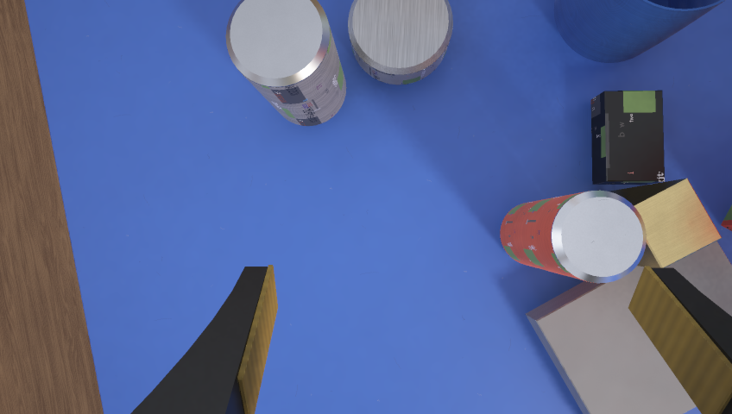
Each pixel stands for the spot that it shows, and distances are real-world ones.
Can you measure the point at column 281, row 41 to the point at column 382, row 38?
Roughly 11.3cm.
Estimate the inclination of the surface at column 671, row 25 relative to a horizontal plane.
Roughly 90°.
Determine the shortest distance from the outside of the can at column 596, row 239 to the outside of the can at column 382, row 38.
Roughly 13.4cm.
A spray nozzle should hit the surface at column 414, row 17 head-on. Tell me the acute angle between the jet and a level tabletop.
Roughly 90°.
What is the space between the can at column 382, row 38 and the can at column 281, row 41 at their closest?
Roughly 1.5cm.
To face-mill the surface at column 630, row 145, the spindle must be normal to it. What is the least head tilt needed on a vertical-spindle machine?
Roughly 0°.
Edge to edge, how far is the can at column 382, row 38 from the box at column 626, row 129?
Roughly 12.9cm.
